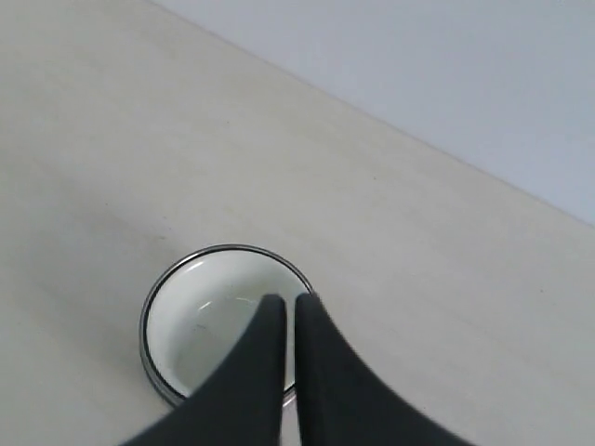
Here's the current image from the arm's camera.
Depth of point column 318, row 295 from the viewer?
The depth is 47.7 centimeters.
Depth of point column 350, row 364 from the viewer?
The depth is 8.2 centimeters.
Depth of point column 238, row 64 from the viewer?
The depth is 77.0 centimeters.
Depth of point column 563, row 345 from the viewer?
The depth is 47.8 centimeters.
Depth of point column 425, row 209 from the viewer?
The depth is 59.2 centimeters.
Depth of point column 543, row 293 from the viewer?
The depth is 52.4 centimeters.
